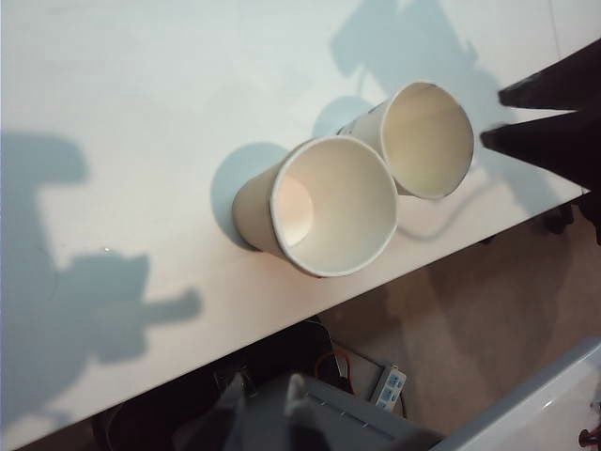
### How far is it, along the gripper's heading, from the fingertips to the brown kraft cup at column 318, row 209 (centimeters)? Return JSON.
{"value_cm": 20.6}

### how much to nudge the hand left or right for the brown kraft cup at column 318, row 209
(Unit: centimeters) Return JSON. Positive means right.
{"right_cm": 1.5}

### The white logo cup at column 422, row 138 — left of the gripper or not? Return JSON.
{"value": false}

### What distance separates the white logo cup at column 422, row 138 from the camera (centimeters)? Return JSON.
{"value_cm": 30.6}

